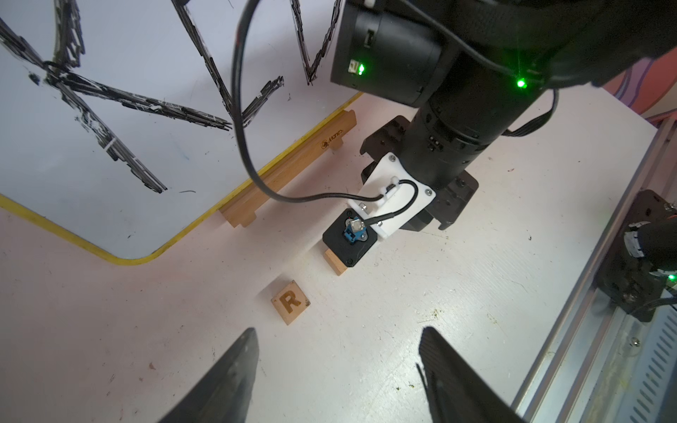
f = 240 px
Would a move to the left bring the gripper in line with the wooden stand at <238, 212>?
Yes
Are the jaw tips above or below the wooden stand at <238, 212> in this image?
Below
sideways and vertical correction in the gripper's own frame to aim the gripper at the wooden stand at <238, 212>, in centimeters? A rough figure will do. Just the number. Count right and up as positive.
-10, -3
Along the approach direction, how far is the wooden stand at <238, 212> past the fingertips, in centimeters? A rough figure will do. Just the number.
16
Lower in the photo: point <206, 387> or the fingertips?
Point <206, 387>
